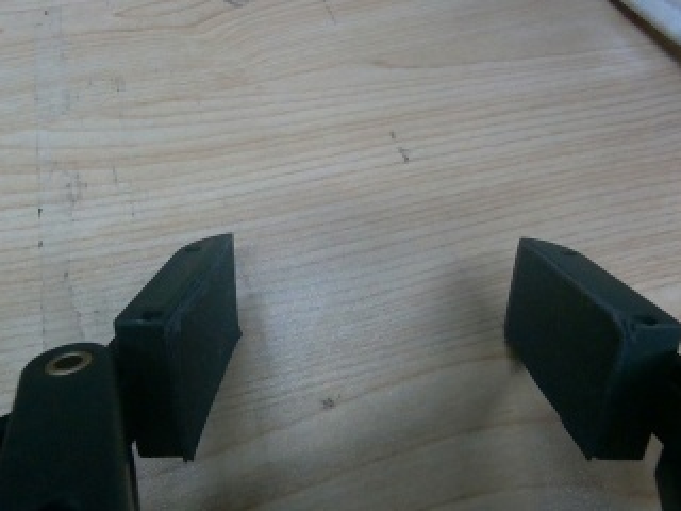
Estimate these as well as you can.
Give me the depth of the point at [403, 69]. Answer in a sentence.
The point at [403, 69] lies at roughly 14.9 cm from the camera.

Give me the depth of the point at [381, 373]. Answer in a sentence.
The point at [381, 373] lies at roughly 10.4 cm from the camera.

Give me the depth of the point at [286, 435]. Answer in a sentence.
The point at [286, 435] lies at roughly 9.7 cm from the camera.

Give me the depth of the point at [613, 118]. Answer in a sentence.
The point at [613, 118] lies at roughly 14.2 cm from the camera.

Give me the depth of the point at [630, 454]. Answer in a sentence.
The point at [630, 454] lies at roughly 6.8 cm from the camera.

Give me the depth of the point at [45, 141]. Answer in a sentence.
The point at [45, 141] lies at roughly 13.2 cm from the camera.

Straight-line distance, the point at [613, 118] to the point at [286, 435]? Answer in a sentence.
The Euclidean distance from the point at [613, 118] to the point at [286, 435] measures 13.2 cm.

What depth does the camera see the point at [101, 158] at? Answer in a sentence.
The point at [101, 158] appears at a camera distance of 13.0 cm.

